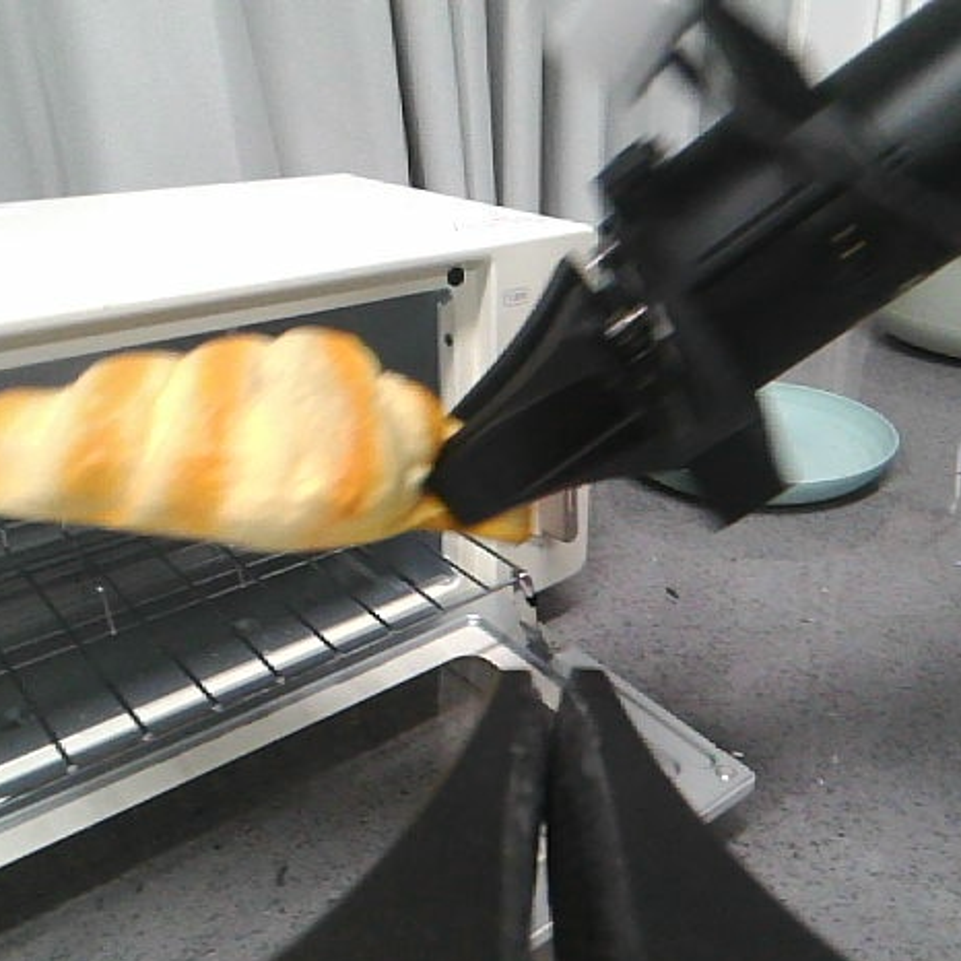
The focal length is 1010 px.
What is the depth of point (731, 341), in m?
0.234
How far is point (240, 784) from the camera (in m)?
0.415
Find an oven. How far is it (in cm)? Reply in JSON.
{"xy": [79, 671], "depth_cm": 37.6}
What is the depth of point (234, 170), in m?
0.610
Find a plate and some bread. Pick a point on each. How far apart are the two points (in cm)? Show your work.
Plate: pixel (834, 444), depth ≈ 70.9 cm
Bread: pixel (256, 442), depth ≈ 23.4 cm
Gap across the image ≈ 26.5 cm
Depth gap = 70.9 - 23.4 = 47.5 cm
Distance = sqrt(gap across the image^2 + depth gap^2) = sqrt(26.5^2 + 47.5^2) = 54.4 cm
